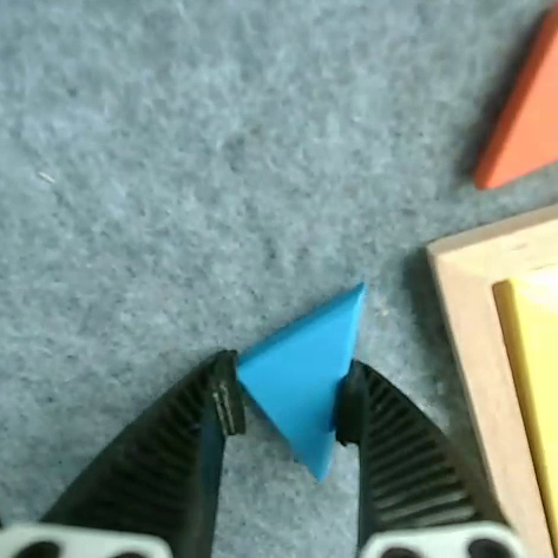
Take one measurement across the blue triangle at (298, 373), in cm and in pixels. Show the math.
Actual size ≈ 2.1 cm
Opposite edges: (240, 361), (339, 382)
Apparent size = √((339 - 240)² + (382 - 361)²) = 101 px
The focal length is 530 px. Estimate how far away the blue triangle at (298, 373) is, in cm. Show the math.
Depth = focal length · actual size / apparent size = 530 · 2.1 / 101 = 11.0 cm
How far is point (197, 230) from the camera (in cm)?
10.8
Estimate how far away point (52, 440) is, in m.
0.13
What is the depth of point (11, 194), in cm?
10.5
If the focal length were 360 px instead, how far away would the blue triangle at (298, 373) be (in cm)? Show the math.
Depth = focal length · actual size / apparent size = 360 · 2.1 / 101 = 7.5 cm
